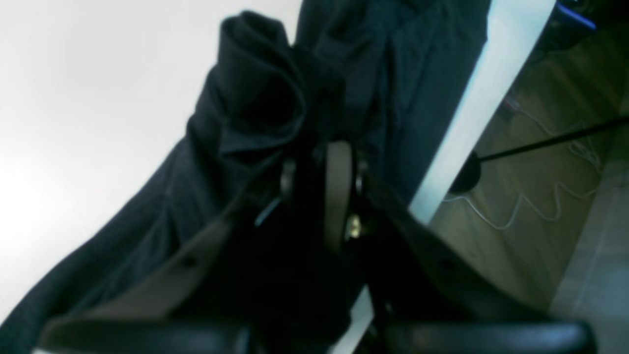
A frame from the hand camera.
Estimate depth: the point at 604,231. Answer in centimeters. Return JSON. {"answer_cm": 118.0}
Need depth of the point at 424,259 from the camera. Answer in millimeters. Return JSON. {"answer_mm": 64}
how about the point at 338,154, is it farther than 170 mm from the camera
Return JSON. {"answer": false}
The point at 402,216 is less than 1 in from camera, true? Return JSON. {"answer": false}
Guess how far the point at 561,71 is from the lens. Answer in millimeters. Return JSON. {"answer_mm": 1382}
